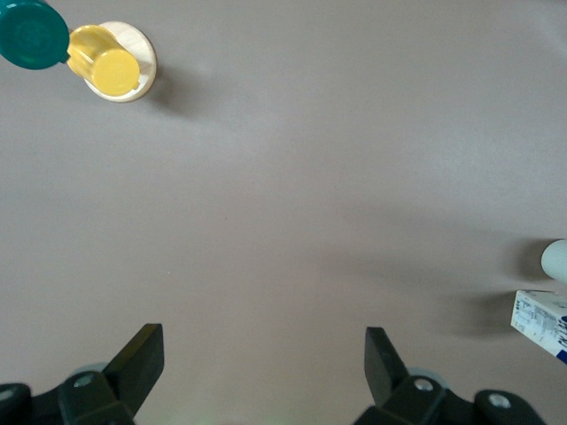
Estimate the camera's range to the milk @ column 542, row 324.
571 mm
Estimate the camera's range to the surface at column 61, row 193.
639 mm
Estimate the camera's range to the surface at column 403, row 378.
114 mm
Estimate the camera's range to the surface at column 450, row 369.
669 mm
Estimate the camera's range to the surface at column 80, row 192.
637 mm
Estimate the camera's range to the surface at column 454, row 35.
570 mm
